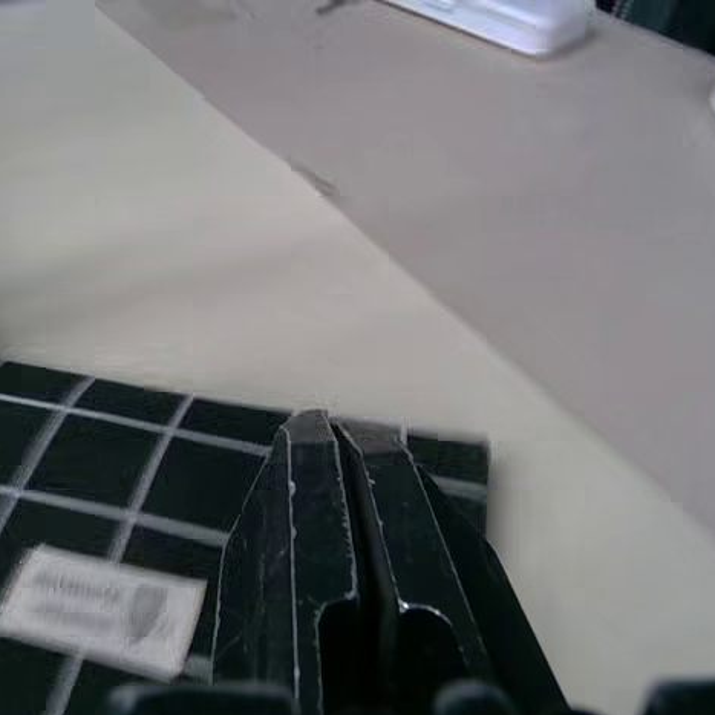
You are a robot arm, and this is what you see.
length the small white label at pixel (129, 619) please 54 millimetres end to end.
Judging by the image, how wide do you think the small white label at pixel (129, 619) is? Probably around 25 millimetres.
